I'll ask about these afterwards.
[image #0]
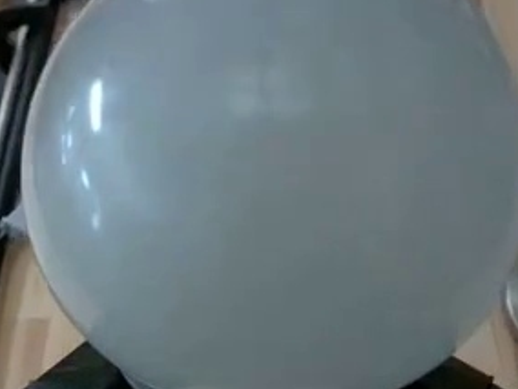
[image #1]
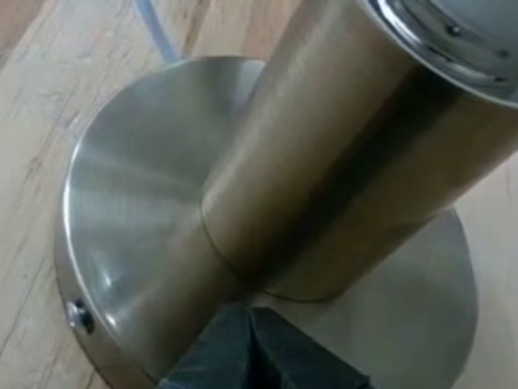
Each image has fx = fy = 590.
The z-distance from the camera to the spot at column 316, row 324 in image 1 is 12.0 cm.
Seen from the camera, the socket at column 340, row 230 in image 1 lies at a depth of 10.4 cm.
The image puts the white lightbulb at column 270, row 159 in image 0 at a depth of 6.1 cm.
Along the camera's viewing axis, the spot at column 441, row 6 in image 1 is 8.4 cm out.
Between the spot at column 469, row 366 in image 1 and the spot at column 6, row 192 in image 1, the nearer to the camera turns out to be the spot at column 6, row 192 in image 1.
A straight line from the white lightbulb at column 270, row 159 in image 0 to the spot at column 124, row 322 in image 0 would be 2.4 cm long.
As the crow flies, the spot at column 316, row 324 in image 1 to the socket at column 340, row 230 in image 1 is 2.6 cm.
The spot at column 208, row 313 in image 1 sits 11.4 cm from the camera.
